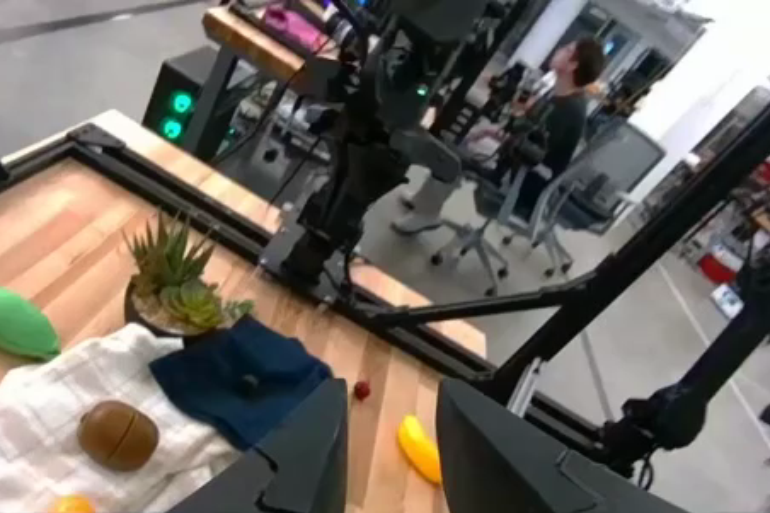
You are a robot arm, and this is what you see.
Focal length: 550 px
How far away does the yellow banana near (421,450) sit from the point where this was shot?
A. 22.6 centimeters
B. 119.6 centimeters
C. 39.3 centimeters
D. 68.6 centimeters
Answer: D
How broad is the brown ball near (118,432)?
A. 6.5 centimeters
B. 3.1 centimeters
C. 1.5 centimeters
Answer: A
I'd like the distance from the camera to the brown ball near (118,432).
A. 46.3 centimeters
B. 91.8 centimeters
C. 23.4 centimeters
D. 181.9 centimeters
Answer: A
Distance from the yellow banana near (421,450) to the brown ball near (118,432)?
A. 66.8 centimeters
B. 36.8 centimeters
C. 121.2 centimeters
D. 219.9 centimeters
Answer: B
